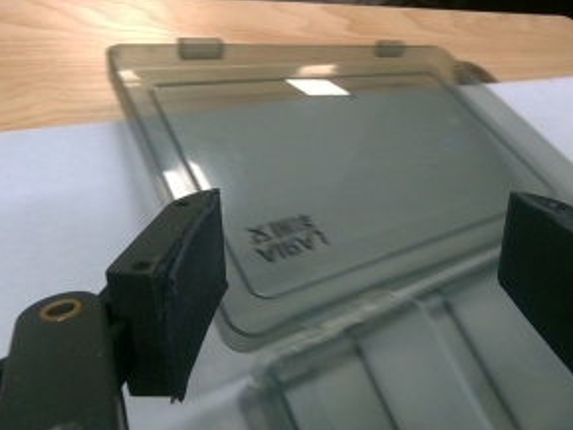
The spot at pixel <318, 133> is at a depth of 20.5 cm.
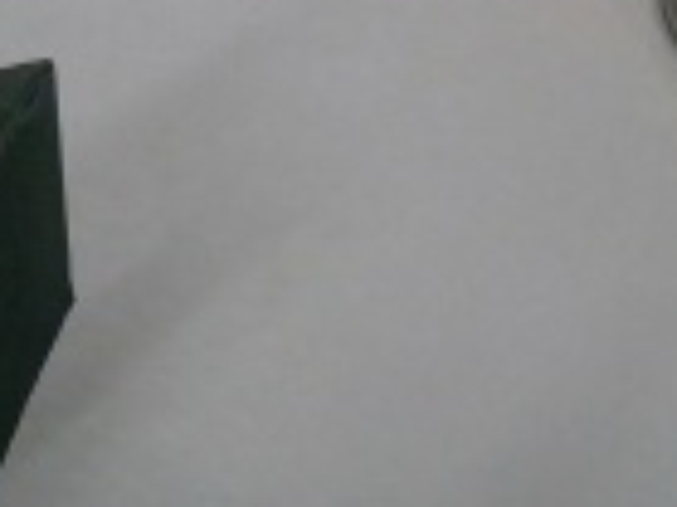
The spot at pixel <586, 173> is at a depth of 19.7 cm.
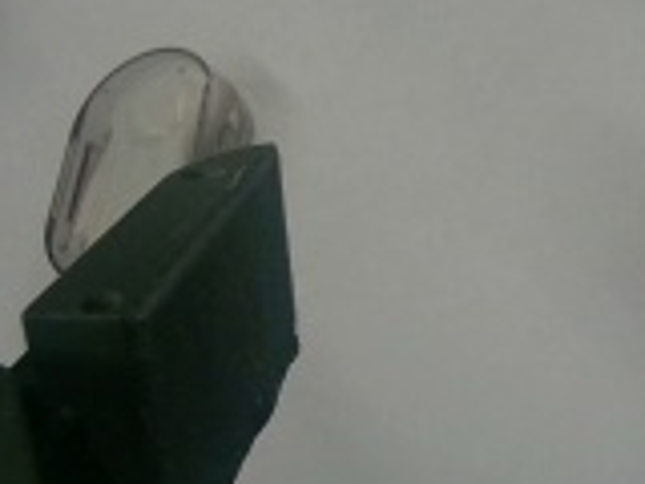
The spot at pixel <219, 252> is at a depth of 8.7 cm.
